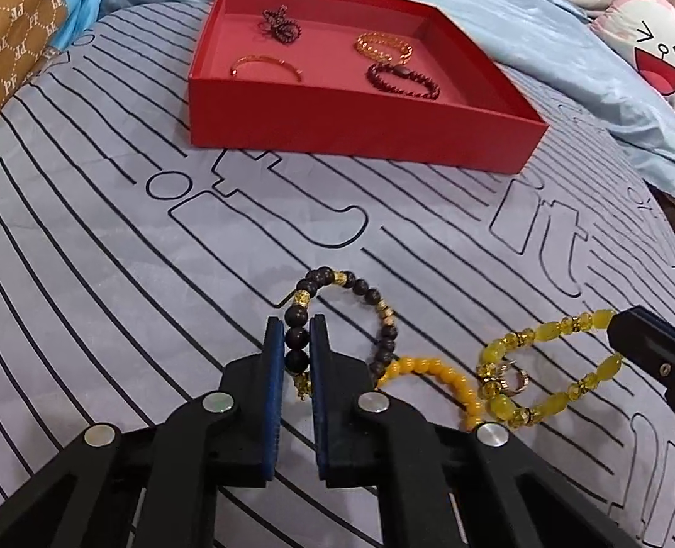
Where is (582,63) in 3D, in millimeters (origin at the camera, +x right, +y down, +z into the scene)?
(430, -333, 488)

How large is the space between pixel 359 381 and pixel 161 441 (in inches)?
1.81

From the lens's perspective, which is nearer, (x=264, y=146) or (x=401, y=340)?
(x=401, y=340)

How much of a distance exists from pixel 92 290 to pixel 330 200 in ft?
0.44

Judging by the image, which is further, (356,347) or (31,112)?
(31,112)

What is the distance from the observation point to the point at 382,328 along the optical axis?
6.97 inches

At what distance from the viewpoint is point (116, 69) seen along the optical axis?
0.24 m

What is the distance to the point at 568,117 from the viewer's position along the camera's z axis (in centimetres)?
38.5

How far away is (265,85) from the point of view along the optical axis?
0.18 m

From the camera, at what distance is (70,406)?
0.12 m

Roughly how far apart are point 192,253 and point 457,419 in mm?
145

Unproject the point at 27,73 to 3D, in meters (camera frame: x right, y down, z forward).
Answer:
(-0.263, -0.164, 0.217)

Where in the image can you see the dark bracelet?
[358, 303]

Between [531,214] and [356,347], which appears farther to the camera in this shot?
[531,214]

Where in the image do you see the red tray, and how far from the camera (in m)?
(358, 133), 0.219 m

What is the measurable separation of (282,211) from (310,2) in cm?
28.4

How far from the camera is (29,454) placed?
0.10 meters

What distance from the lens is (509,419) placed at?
6.50 inches

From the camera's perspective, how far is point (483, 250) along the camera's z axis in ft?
0.72
